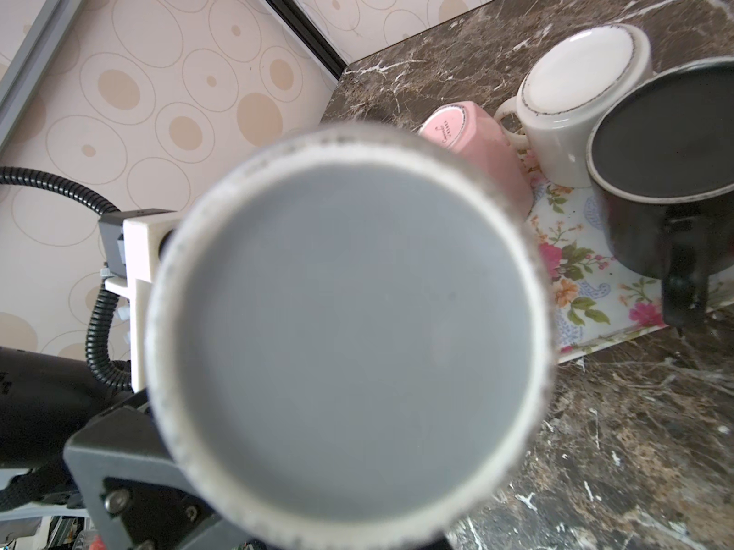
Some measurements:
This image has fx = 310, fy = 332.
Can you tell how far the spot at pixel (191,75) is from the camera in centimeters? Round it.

59 cm.

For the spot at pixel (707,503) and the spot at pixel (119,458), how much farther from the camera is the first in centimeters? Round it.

8 cm.

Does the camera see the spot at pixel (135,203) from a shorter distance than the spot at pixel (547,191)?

No.

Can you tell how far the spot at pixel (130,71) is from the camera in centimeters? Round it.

53 cm.

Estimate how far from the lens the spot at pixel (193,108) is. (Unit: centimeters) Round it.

60 cm.

